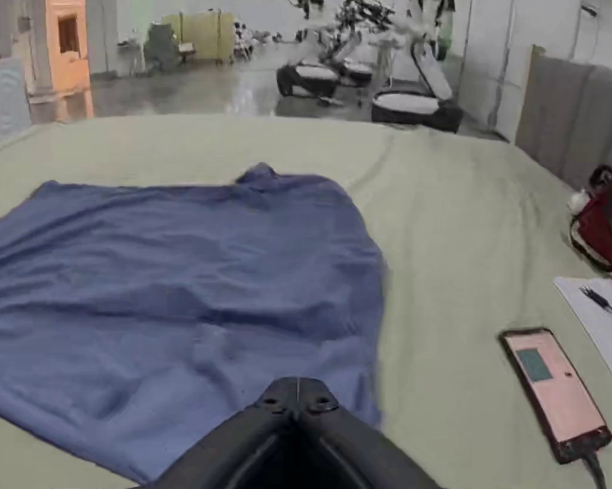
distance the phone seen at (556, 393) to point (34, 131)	165 cm.
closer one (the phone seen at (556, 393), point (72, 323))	The phone seen at (556, 393).
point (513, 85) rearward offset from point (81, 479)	233 cm.
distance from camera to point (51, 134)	95 cm.
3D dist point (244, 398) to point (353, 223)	29 cm.
